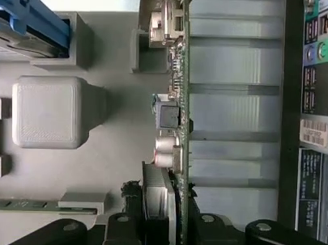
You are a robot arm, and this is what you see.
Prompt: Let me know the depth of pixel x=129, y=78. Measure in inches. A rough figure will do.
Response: 10 in

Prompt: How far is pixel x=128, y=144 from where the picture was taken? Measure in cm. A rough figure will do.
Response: 26 cm

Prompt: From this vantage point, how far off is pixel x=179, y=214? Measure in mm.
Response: 120 mm

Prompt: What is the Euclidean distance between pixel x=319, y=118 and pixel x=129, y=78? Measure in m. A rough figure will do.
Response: 0.14 m

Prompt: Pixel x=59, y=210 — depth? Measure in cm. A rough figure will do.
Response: 24 cm

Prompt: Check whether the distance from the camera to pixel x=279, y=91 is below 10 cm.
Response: no

